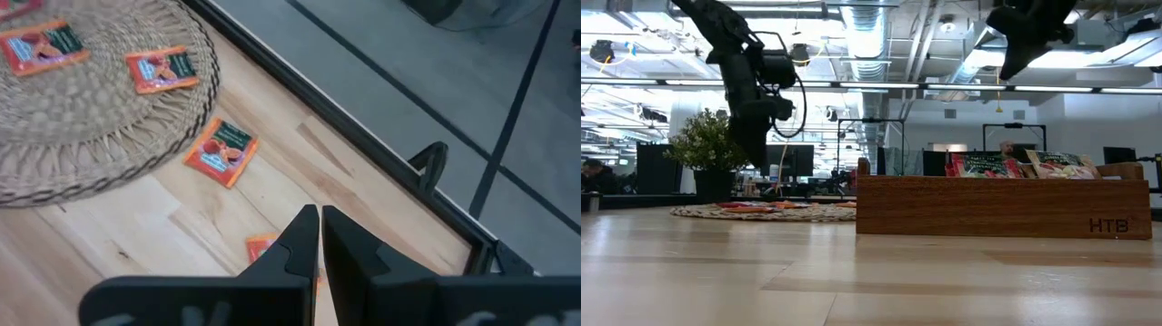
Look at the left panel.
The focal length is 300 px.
Along the depth axis, pixel <360, 141> lies beyond pixel <79, 239> by 15 cm.
In camera coordinates, pixel <145, 106> has a depth of 36 cm.
Pixel <419, 126> has a depth from the camera of 183 cm.
